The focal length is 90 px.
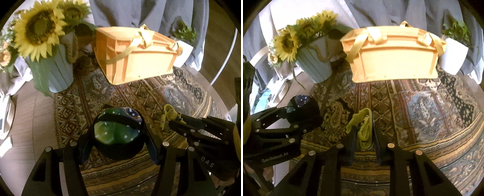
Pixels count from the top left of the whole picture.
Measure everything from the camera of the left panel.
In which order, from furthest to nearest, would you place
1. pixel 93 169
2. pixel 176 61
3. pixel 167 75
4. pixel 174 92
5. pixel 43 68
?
1. pixel 176 61
2. pixel 167 75
3. pixel 174 92
4. pixel 93 169
5. pixel 43 68

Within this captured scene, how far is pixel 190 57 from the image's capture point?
1.356 ft

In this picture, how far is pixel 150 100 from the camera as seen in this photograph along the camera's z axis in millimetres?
255

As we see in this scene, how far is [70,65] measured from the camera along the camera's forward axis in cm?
22.1

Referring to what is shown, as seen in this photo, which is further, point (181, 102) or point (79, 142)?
point (181, 102)

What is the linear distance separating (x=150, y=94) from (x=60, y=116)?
0.261 metres

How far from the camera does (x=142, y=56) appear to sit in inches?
9.20

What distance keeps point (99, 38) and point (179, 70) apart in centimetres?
41.6

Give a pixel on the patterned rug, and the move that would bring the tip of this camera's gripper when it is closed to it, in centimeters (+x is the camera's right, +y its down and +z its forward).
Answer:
(150, 96), offset (9.3, -5.3, 13.4)

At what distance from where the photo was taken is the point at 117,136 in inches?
3.15

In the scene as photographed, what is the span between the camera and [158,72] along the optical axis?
0.320 m

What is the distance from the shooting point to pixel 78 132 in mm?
184

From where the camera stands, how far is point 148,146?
8.6 centimetres

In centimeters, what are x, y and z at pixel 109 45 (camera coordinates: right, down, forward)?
(-2.1, -13.0, 18.2)

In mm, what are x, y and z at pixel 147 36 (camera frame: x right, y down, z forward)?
(66, -156, 169)

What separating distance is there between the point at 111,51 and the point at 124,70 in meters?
0.067

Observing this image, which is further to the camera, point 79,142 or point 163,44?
point 163,44

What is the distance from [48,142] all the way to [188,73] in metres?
0.678

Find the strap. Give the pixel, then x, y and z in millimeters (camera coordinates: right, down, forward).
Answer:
(171, 113), at (94, 21, 147)
